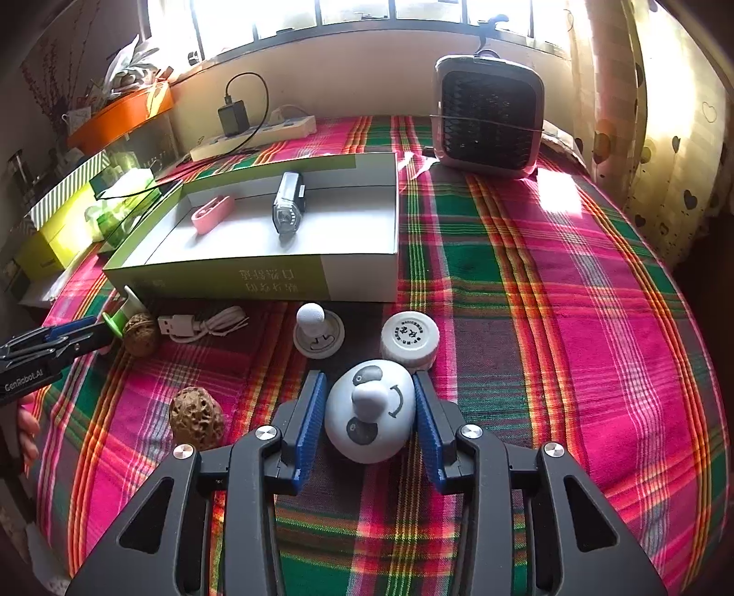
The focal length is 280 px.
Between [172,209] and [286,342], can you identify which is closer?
[286,342]

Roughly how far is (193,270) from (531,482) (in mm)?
195

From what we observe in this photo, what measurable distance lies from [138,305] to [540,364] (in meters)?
0.253

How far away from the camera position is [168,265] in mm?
149

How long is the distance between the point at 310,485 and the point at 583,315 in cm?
18.2

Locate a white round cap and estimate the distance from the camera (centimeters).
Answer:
(409, 339), 12.4 centimeters

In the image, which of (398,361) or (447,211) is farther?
(447,211)

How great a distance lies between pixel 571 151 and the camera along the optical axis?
286mm

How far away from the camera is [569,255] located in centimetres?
17.7

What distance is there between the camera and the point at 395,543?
0.082 meters

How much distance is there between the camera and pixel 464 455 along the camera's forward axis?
72 mm

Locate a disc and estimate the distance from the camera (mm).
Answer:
[317, 330], 127 mm

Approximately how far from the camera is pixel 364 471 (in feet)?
0.342

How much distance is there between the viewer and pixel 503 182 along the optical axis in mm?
253

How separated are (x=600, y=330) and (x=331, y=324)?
0.166 meters

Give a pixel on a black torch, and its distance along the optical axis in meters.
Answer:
[288, 203], 0.193 meters

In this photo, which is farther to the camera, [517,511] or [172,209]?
[172,209]

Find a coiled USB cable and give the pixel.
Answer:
(202, 323)

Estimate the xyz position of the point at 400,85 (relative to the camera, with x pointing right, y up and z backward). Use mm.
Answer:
(69, 428, -417)

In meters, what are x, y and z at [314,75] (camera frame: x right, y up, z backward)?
(-0.100, 0.458, -0.412)

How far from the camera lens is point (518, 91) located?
176 millimetres
